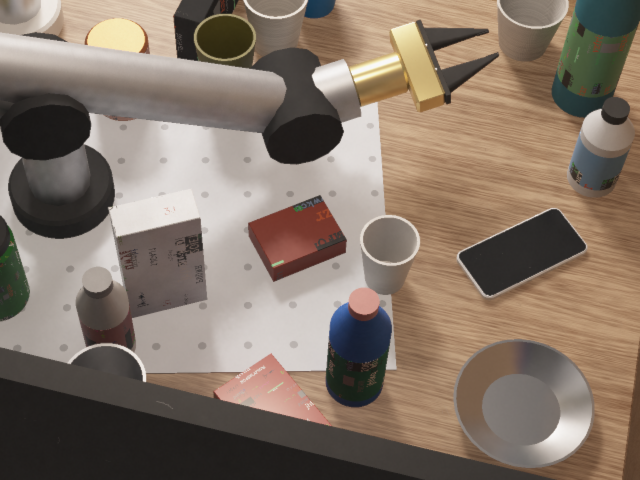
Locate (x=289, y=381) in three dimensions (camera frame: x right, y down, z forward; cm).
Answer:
(-3.1, 14.5, 133.7)

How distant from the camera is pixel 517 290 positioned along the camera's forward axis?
1.478 meters

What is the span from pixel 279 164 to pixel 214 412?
783 mm

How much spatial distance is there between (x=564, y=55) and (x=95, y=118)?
0.573 meters

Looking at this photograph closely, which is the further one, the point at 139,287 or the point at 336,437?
the point at 139,287

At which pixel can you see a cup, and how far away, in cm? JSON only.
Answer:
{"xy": [388, 248], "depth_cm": 146.9}

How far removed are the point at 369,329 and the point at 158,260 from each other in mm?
242

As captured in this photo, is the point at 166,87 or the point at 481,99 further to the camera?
the point at 481,99

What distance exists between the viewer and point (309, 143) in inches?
58.07

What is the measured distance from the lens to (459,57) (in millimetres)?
1661

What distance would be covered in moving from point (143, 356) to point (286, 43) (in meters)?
0.450

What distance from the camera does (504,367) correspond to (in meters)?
1.416

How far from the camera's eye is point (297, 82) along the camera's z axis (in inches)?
57.24

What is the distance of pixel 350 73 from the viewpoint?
147.6 centimetres

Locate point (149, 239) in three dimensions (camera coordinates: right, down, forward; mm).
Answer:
(-173, -1, 1320)

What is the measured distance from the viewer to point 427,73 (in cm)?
147.7

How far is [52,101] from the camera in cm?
130.8

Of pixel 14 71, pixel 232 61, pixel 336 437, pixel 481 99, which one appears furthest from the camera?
pixel 481 99
